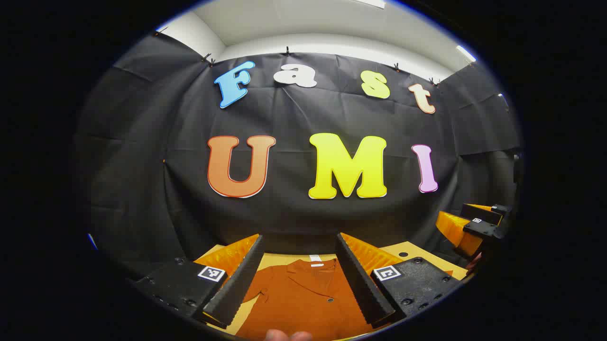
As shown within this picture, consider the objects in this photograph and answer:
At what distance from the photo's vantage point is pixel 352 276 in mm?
83

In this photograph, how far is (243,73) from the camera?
2.058 ft

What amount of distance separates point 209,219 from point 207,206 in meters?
0.07

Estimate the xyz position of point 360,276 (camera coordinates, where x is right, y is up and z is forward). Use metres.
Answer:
(0.037, -0.075, 0.069)

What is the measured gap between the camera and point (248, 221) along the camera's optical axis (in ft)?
1.94

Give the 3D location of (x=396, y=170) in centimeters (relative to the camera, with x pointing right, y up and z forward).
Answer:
(44.0, 1.5, 60.5)

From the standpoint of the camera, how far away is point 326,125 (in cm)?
62.0

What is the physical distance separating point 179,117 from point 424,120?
1.42m

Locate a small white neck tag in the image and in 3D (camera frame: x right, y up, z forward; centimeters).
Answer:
(315, 258), at (6.4, -44.9, 59.7)

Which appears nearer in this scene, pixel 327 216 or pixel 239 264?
pixel 239 264

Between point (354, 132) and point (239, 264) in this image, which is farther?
point (354, 132)

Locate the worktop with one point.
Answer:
(408, 247)

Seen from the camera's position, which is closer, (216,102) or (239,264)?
(239,264)

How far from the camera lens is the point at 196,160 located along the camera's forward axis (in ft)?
1.93

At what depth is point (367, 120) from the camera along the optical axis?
2.044ft

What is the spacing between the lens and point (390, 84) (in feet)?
2.14

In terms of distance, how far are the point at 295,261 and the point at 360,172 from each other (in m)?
0.53

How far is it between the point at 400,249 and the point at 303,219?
1.894 feet

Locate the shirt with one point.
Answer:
[303,298]

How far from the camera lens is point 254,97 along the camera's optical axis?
0.63 m
